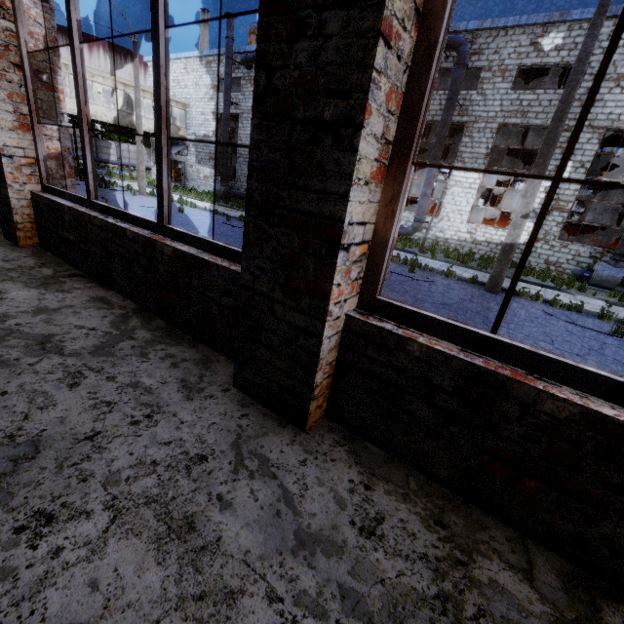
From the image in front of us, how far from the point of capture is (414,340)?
4.89 feet

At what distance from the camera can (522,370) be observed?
137 centimetres

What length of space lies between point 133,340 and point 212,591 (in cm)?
183

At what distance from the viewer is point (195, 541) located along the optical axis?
1.18 metres

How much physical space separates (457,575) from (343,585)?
46cm

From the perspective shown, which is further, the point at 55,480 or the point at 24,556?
the point at 55,480

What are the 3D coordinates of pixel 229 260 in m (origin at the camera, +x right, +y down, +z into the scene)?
(-0.60, -0.37, 2.26)

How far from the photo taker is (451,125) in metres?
18.4

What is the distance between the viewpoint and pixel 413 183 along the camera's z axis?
36.3m

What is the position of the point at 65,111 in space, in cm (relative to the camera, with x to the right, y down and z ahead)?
(-305, -248, 387)

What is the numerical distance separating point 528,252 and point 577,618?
1973 cm

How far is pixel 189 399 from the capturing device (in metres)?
1.89

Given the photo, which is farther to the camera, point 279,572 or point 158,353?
point 158,353

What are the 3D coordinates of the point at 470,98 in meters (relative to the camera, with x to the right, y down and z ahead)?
(8.59, -11.55, 16.92)

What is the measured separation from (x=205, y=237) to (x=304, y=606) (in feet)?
7.31

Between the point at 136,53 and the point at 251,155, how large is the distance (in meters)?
24.6

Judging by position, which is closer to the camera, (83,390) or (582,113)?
(83,390)

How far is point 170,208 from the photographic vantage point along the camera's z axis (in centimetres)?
261

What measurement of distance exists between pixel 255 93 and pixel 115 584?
1988 mm

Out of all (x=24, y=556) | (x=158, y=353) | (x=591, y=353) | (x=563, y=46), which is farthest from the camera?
(x=563, y=46)

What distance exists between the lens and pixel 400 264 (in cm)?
1293

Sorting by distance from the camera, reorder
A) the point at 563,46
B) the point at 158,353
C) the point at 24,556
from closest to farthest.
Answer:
1. the point at 24,556
2. the point at 158,353
3. the point at 563,46

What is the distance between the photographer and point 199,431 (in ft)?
5.49
